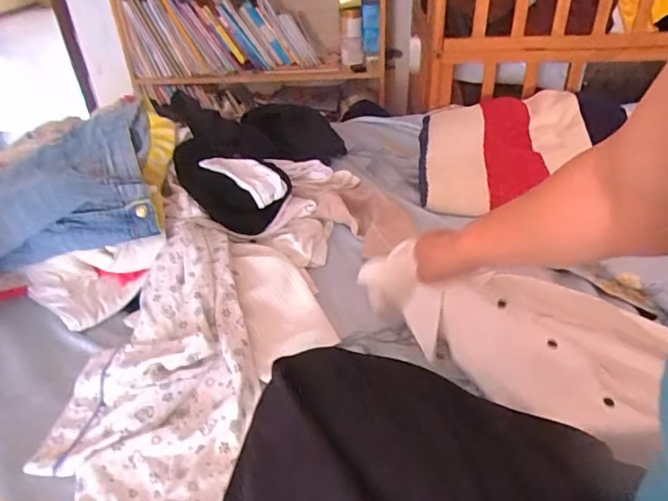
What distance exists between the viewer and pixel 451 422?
1.279 feet

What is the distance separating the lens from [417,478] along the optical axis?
355 millimetres

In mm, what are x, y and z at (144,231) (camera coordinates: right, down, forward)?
(-277, -28, 735)

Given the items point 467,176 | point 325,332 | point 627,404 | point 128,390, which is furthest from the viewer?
point 467,176

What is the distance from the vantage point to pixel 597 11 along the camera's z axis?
113.3 centimetres

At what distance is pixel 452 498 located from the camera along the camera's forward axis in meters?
0.347

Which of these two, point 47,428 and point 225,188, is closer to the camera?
point 47,428

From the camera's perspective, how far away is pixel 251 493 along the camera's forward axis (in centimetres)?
39.3

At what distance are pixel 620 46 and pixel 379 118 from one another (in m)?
0.581

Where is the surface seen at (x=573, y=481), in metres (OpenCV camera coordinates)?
(0.164, 0.159, 0.346)

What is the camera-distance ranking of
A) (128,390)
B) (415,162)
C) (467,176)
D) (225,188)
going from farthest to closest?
(415,162) → (467,176) → (225,188) → (128,390)

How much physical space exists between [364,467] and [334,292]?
16.56 inches

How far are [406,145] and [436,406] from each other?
0.861 m

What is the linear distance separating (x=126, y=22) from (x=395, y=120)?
3.179 feet

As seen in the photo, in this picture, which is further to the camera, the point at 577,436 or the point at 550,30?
the point at 550,30

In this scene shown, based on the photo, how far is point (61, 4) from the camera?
2.306 m

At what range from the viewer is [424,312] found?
645 mm

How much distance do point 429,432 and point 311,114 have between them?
0.942 meters

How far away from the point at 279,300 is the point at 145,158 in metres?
0.333

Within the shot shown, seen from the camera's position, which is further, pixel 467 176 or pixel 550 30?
pixel 550 30

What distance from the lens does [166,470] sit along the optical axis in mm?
539

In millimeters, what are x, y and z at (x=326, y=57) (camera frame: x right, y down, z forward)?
(-25, -632, 1645)

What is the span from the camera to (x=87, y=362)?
2.143ft
